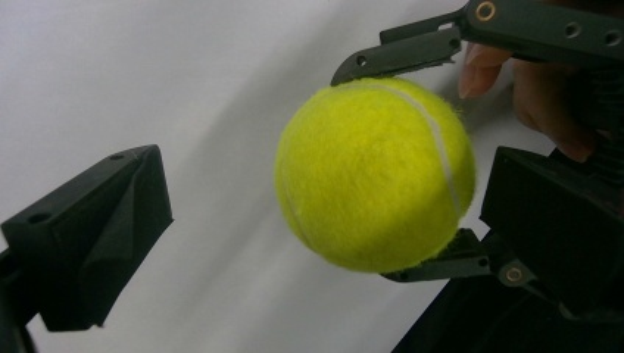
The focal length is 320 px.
Quick check: width of the tennis ball at pixel (x=376, y=159)?
1) 60 millimeters 2) 29 millimeters
1
